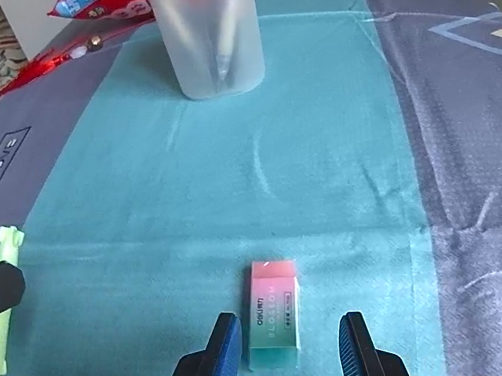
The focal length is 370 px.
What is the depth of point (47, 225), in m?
0.202
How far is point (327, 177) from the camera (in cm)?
19.9
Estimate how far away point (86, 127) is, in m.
0.256
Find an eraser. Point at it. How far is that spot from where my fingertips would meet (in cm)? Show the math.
Where the fingertips would meet: at (294, 328), depth: about 12.9 cm
Eraser: at (273, 316), depth: about 14.8 cm
Forward = object depth - fingertip depth = 14.8 - 12.9 = 1.9 cm
Right of the fingertips: about -0.9 cm
Down from the fingertips: about 0.0 cm
Straight-line distance = sqrt(forward^2 + right^2 + down^2) = sqrt(1.9^2 + (-0.9)^2 + 0.0^2) = 2.1 cm
